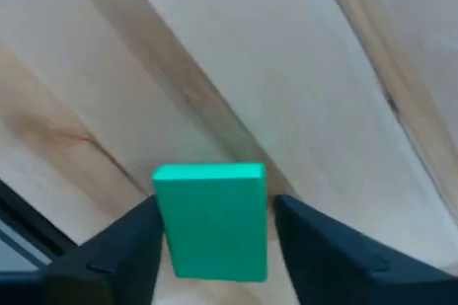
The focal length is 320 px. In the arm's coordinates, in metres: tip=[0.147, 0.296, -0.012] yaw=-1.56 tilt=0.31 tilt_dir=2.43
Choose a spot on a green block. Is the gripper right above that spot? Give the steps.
Green block: at (209, 194)
Where the gripper would land: (225, 206)
Gap right in the image: about -0.004 m
Gap up in the image: about 0.018 m
Image right, in the arm's axes = (cos(yaw), sin(yaw)) = (cos(-1.56), sin(-1.56)) = (0.011, -1.000)
Image up, in the arm's axes = (-sin(yaw), cos(yaw)) = (1.000, 0.011)
Move = gap right * image right + gap up * image up = -0.004 * (0.011, -1.000) + 0.018 * (1.000, 0.011) = (0.018, 0.004) m
Goal = tip + move = (0.147, 0.296) + (0.018, 0.004) = (0.165, 0.300) m
Length of the move = sqrt(0.018^2 + 0.004^2) = 0.018 m
Lined up (within 0.02 m)? 0.018 < 0.02, so yes
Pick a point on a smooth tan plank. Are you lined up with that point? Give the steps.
Smooth tan plank: at (262, 29)
Where the gripper would land: (225, 206)
Gap right in the image: about 0.006 m
Gap up in the image: about 0.058 m
Image right, in the arm's axes = (cos(yaw), sin(yaw)) = (cos(-1.56), sin(-1.56)) = (0.011, -1.000)
Image up, in the arm's axes = (-sin(yaw), cos(yaw)) = (1.000, 0.011)
Move = gap right * image right + gap up * image up = 0.006 * (0.011, -1.000) + 0.058 * (1.000, 0.011) = (0.058, -0.005) m
Goal = tip + move = (0.147, 0.296) + (0.058, -0.005) = (0.205, 0.291) m
Length of the move = sqrt(0.058^2 + (-0.005)^2) = 0.058 m
Lined up (within 0.02 m)? 0.058 >= 0.02, so no
